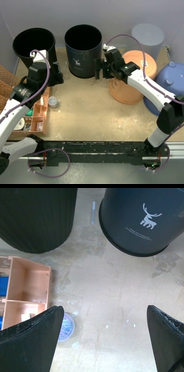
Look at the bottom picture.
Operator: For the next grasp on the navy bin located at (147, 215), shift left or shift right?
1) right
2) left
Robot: 1
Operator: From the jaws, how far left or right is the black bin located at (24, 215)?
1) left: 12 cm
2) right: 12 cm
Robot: 1
